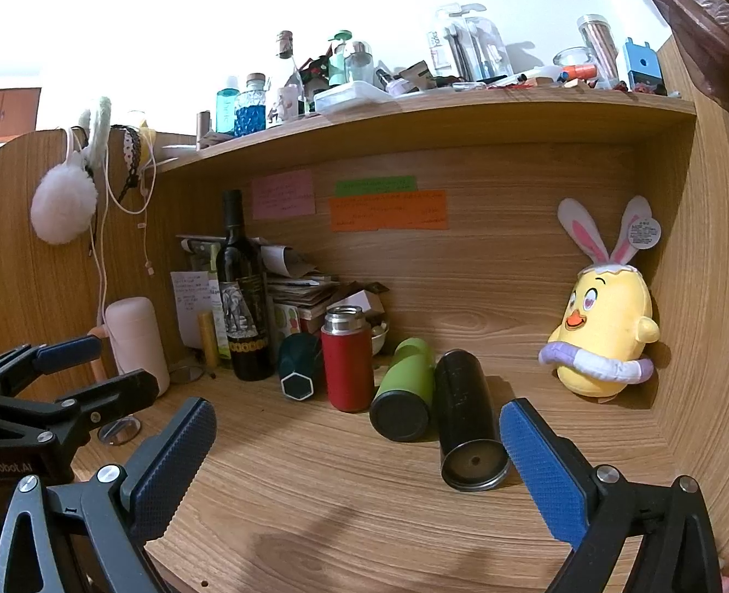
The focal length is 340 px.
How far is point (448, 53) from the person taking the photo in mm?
416

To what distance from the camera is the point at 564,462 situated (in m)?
0.069

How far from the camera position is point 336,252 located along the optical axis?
62.5 cm

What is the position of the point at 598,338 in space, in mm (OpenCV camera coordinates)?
(284, 47, 336)

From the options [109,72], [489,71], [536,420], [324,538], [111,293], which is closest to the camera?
[536,420]

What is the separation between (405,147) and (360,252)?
0.677 feet

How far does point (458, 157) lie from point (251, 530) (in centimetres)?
56.2

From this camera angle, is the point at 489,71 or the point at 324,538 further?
the point at 489,71

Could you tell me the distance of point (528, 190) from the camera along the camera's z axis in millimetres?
469

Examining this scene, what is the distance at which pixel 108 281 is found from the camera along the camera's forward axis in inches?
17.41

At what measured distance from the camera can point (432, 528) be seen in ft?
0.748

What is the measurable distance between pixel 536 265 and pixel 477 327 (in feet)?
0.481

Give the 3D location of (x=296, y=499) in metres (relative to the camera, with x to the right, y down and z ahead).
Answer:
(-0.062, 0.188, 0.270)

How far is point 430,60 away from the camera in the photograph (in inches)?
17.25

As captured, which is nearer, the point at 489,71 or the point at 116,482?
the point at 116,482

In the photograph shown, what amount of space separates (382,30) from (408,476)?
70.6cm

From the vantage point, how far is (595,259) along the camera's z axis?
1.381ft

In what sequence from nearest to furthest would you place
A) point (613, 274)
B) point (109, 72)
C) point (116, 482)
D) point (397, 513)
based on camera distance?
1. point (116, 482)
2. point (397, 513)
3. point (613, 274)
4. point (109, 72)

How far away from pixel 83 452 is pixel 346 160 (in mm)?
624

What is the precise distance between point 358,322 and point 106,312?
377 millimetres

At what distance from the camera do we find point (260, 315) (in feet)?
1.655

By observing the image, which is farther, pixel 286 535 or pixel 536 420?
pixel 286 535

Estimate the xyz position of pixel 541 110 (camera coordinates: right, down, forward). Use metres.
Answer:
(0.183, -0.193, 0.275)
